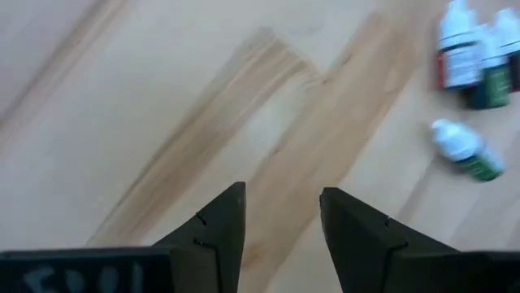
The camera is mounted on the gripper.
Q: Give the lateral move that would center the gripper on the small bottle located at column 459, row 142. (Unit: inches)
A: Right: 3.9 inches
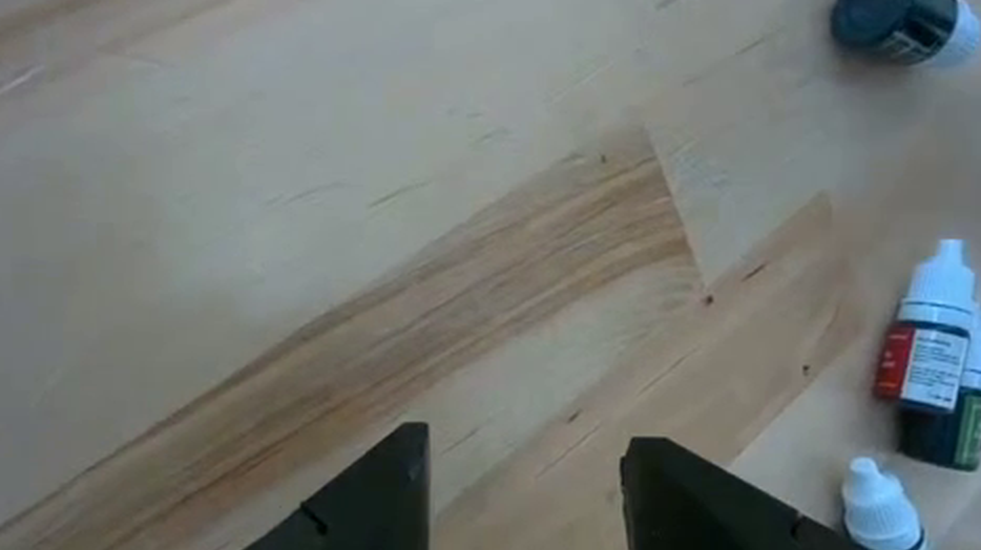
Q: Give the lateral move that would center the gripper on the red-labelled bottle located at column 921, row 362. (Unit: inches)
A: Right: 4.3 inches
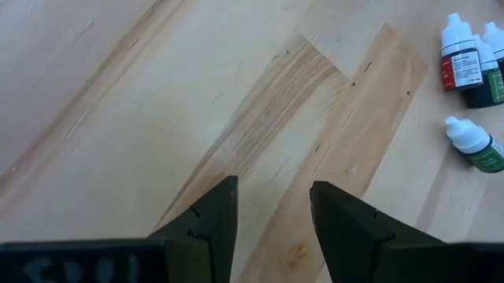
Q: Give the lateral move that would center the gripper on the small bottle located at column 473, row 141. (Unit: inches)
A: Right: 4.9 inches
